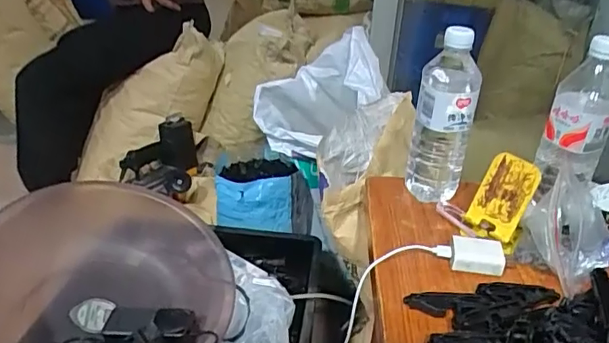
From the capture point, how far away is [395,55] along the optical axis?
50.80 inches

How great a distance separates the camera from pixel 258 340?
2.587 ft

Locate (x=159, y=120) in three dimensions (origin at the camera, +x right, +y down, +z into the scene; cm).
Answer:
(-37.3, -13.1, 139.5)

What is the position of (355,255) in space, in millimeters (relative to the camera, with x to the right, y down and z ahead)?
(75, 121, 745)

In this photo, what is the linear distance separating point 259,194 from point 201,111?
1.491 feet

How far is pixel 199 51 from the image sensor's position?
1350 mm

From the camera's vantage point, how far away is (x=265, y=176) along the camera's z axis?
103.9cm

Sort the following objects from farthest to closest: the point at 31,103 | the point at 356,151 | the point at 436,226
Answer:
the point at 31,103 > the point at 356,151 > the point at 436,226

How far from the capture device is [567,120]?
21.42 inches

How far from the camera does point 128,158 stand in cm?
129.9

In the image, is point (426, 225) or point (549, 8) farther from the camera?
point (549, 8)

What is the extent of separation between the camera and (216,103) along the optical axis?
1.46 m

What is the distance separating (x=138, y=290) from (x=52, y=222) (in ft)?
0.62

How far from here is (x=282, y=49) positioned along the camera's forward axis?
130.1 centimetres

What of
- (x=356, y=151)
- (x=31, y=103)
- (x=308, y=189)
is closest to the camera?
(x=356, y=151)

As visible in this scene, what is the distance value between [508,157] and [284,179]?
55.5 centimetres

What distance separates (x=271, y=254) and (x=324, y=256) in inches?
6.87

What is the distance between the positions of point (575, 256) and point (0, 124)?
6.885 ft

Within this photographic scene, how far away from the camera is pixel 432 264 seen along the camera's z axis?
21.20 inches

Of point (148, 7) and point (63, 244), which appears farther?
point (148, 7)

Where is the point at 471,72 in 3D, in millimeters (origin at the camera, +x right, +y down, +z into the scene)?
(192, -115, 583)

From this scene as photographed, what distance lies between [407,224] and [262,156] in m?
0.59

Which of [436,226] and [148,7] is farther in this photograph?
[148,7]
